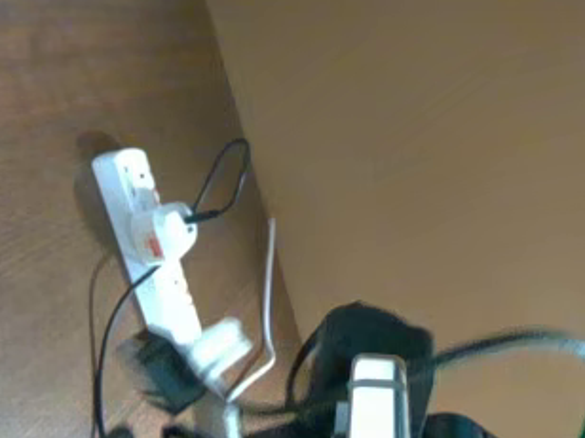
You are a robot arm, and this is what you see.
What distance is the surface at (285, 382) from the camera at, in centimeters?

93 centimeters.

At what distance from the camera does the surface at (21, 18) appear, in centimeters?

53 centimeters.

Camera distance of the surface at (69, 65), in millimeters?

585 millimeters.

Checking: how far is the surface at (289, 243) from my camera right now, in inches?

39 inches.

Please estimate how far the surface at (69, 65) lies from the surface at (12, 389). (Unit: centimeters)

29 centimeters.

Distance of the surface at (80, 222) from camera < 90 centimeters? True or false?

True.

